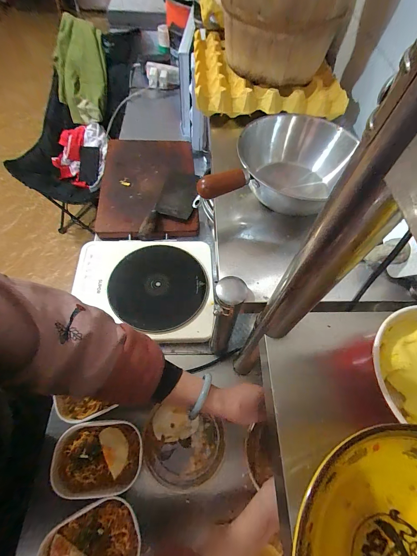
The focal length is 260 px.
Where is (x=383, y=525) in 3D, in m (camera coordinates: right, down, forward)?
(0.146, 0.207, 0.216)

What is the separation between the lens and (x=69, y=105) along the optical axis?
129.1 centimetres

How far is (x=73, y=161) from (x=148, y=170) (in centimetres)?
82.1

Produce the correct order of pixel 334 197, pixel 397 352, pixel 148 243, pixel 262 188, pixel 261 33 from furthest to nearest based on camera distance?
pixel 148 243, pixel 261 33, pixel 262 188, pixel 397 352, pixel 334 197

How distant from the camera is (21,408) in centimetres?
55.0

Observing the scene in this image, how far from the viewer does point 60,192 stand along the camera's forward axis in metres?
1.320

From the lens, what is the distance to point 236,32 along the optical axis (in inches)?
17.91

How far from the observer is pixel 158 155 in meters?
0.834

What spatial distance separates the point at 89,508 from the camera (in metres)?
0.388

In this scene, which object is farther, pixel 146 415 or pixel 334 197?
pixel 146 415

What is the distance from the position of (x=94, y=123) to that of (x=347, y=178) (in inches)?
59.30

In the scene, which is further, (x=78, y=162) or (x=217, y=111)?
(x=78, y=162)

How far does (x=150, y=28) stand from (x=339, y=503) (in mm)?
1650

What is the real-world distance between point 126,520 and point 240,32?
0.806 m

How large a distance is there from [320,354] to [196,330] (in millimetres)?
238

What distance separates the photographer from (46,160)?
1.358 metres

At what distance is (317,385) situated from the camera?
46.6 cm

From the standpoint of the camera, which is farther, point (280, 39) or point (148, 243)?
point (148, 243)

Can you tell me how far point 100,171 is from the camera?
1322 mm

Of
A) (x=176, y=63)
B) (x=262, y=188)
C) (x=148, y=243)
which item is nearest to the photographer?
(x=262, y=188)

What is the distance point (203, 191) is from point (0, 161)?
7.135ft

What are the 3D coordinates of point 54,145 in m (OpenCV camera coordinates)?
(-0.806, -0.692, 1.356)

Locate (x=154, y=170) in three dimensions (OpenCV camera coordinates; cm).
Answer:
(-16.6, -33.2, 79.9)
